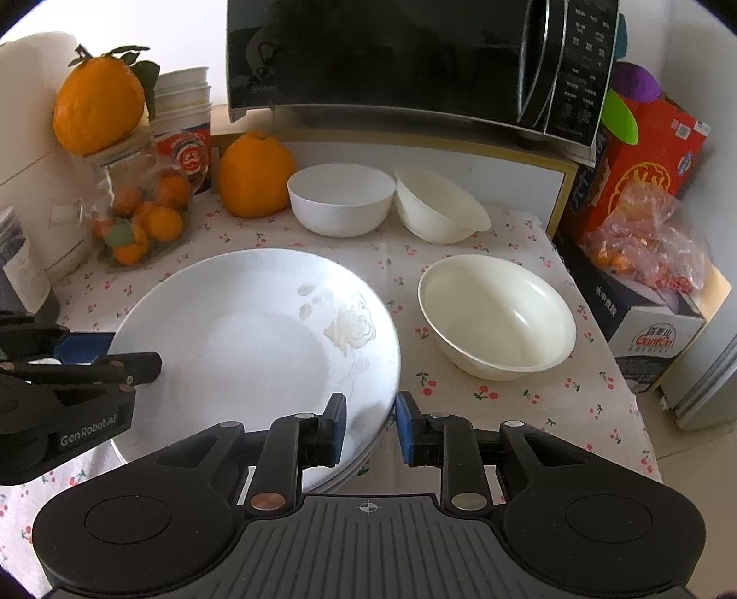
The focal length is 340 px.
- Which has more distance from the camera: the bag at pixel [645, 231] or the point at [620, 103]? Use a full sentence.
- In this photo, of the point at [620, 103] and the bag at pixel [645, 231], the more distant one is the bag at pixel [645, 231].
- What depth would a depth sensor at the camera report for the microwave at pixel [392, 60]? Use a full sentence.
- In camera coordinates, the microwave at pixel [392, 60] has a depth of 28.8cm.
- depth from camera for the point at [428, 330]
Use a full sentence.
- From the lens, the point at [428, 330] is about 25.8cm away.
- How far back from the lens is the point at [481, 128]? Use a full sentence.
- Along the camera's viewing axis, the point at [481, 128] is 41.6cm out.
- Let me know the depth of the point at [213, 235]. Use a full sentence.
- The point at [213, 235] has a depth from the camera of 32.8cm.
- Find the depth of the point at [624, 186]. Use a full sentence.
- The z-distance from the camera to the point at [624, 186] is 45.6cm.
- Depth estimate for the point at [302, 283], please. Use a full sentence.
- From the viewpoint of this photo, the point at [302, 283] is 23.1cm away.
